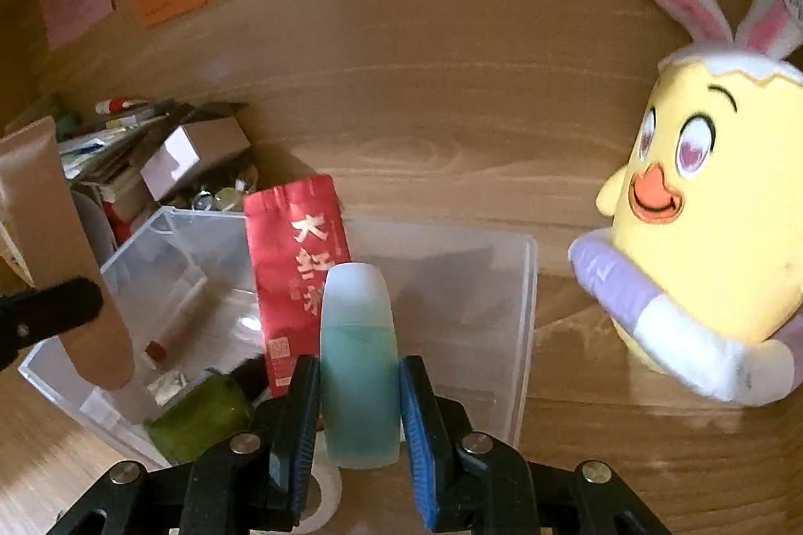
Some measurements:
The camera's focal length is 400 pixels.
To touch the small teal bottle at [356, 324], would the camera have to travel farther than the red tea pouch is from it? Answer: no
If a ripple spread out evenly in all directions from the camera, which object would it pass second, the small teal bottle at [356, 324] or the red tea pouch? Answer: the red tea pouch
